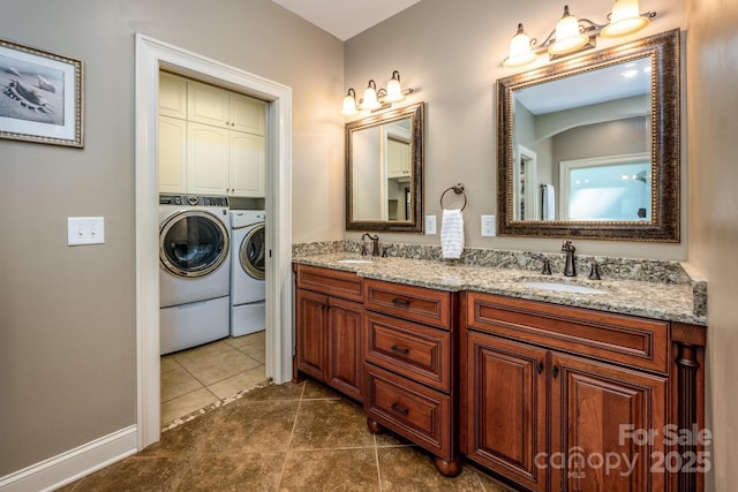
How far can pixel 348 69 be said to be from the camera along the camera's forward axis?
261 cm

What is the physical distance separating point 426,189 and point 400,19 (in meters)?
1.21

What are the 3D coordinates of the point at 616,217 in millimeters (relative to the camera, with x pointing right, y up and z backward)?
(1130, 132, -1484)

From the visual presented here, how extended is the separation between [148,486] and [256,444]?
0.45 meters

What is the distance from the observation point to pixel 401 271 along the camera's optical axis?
1.70 metres

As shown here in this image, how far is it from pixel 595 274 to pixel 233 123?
3.16 m

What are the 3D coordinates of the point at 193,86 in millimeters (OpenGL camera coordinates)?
(-1555, 1408, -2873)

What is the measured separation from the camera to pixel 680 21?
1.32 meters

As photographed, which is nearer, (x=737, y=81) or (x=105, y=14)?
(x=737, y=81)

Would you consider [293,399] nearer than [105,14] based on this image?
No

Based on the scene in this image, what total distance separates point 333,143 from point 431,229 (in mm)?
1077

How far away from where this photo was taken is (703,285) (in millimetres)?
899

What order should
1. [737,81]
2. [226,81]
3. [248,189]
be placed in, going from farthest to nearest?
1. [248,189]
2. [226,81]
3. [737,81]

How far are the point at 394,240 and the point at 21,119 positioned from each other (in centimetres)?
193

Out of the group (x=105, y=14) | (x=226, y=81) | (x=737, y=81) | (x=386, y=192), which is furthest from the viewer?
(x=386, y=192)

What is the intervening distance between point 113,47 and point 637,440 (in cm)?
256

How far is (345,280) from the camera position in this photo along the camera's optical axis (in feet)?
6.12

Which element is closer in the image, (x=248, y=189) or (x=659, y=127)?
(x=659, y=127)

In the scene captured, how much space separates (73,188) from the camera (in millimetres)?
1404

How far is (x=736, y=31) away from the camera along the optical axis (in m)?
0.60

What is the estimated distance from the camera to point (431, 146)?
2.11 meters

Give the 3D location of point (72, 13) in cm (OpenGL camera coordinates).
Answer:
(-126, 99, -138)

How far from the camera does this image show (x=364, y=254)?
2.48 meters
